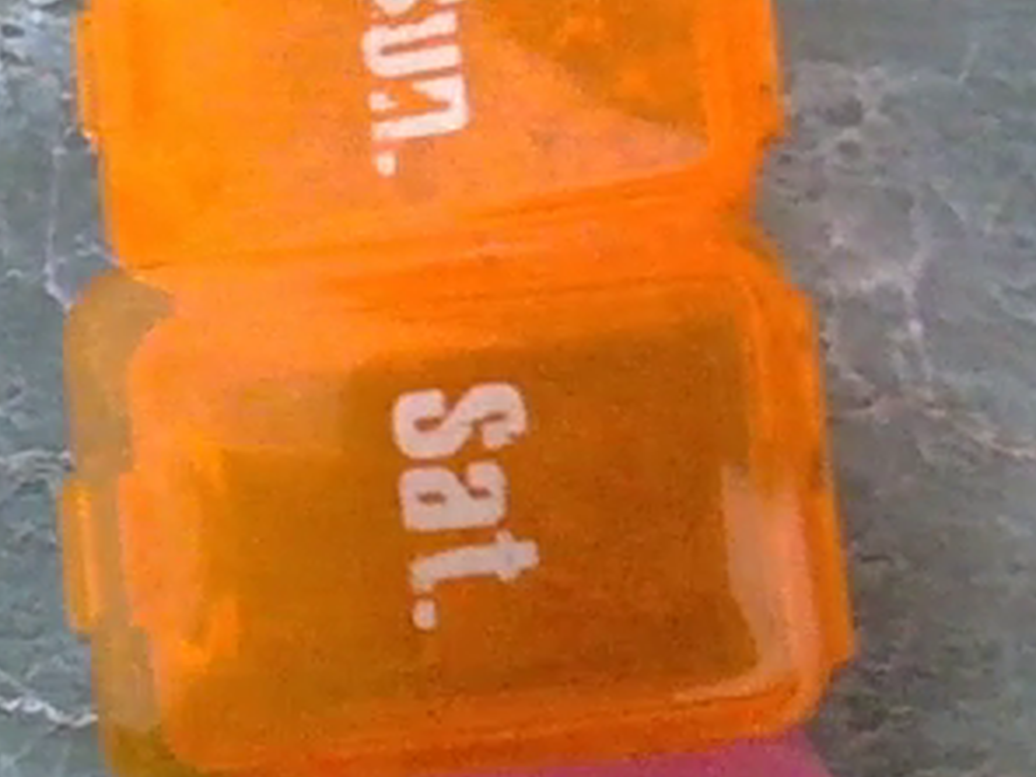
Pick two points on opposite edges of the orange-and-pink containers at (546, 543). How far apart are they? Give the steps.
Actual size ≈ 4.5 cm
Opposite edges: (67, 600), (835, 509)
Size in pixels = √((835 - 67)² + (600 - 509)²) = 773 px
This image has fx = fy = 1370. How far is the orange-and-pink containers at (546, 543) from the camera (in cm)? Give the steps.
Distance from the camera = focal length · actual size / size in pixels = 1370 · 4.5 / 773 = 8.0 cm
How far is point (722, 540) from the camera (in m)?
0.073
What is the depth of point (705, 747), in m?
0.075
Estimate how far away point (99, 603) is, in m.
0.079
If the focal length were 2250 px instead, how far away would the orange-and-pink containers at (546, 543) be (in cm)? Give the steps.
Distance from the camera = focal length · actual size / size in pixels = 2250 · 4.5 / 773 = 13.1 cm
